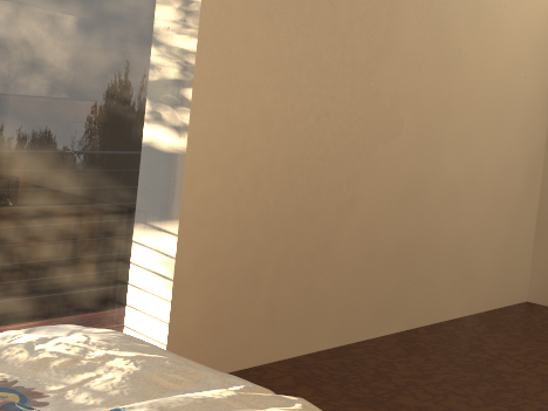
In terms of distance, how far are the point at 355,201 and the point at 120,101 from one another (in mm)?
1454

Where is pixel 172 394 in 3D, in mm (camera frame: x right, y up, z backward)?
(-201, -381, -2183)

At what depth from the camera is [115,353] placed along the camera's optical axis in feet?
7.66

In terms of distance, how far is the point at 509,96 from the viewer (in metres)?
5.76

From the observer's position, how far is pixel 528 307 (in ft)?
20.2

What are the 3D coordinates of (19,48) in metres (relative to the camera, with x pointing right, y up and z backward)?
(-0.80, 0.50, -3.41)

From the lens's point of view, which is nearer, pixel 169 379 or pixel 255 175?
pixel 169 379

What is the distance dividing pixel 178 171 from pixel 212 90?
0.33 m

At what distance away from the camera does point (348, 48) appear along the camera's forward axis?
4.60 metres

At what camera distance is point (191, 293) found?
412 centimetres

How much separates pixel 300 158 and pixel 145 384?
2.37 meters

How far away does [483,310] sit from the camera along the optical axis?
5908 millimetres

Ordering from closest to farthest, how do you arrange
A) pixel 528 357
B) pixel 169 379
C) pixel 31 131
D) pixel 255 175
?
pixel 169 379
pixel 31 131
pixel 255 175
pixel 528 357

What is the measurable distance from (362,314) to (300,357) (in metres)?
0.48

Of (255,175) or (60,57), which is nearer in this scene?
(60,57)

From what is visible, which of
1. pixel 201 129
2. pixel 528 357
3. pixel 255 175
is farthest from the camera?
pixel 528 357

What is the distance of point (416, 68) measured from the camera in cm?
502

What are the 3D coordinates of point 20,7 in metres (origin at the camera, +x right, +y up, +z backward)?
(-0.79, 0.63, -3.39)

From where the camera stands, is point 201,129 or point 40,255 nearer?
point 40,255

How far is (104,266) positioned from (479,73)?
2.54 meters

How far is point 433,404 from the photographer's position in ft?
13.6

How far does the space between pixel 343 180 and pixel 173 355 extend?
2.45 metres

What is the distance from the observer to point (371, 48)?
4725mm
